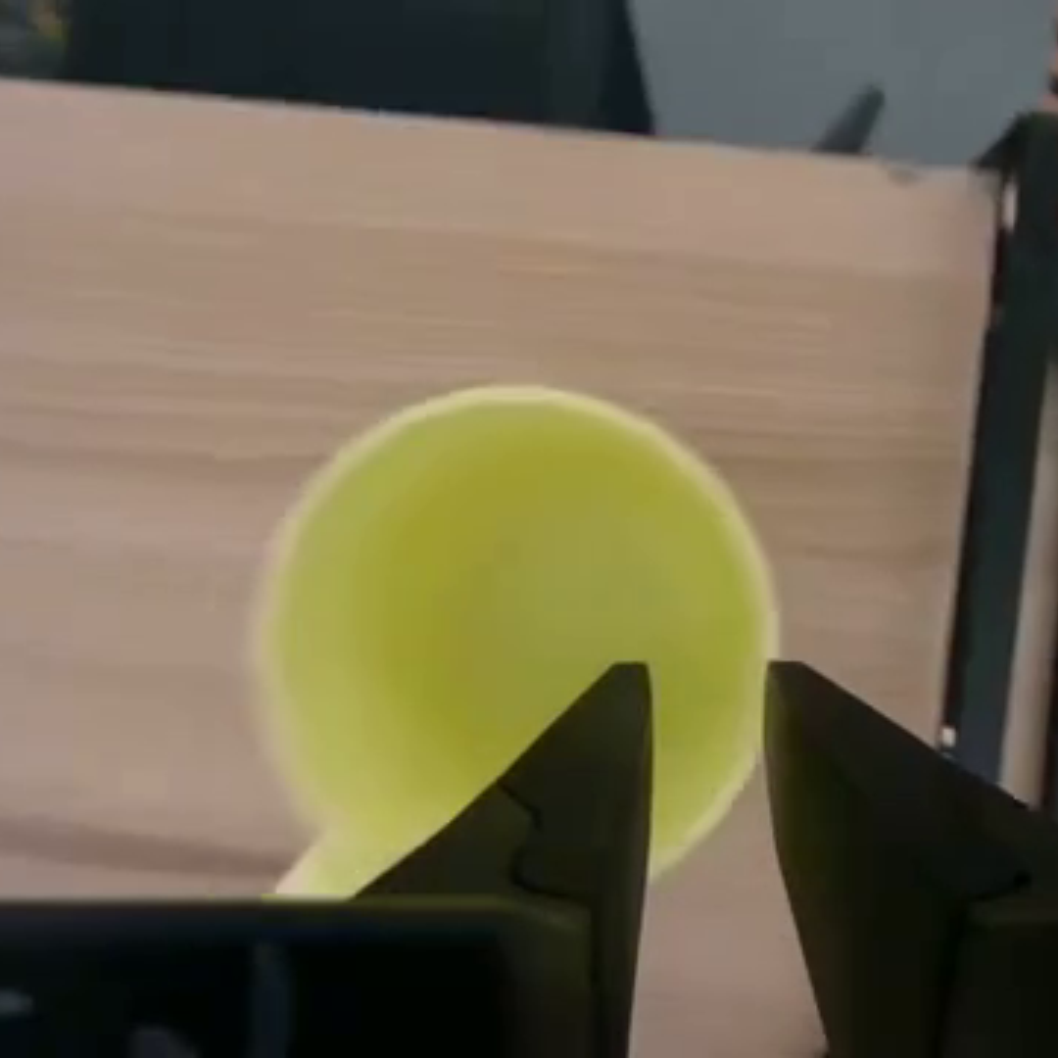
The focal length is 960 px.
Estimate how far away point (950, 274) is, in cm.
24.3
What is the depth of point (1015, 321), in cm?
21.3
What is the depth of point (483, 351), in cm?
24.9
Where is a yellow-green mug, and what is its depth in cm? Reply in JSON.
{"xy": [515, 548], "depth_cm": 17.7}
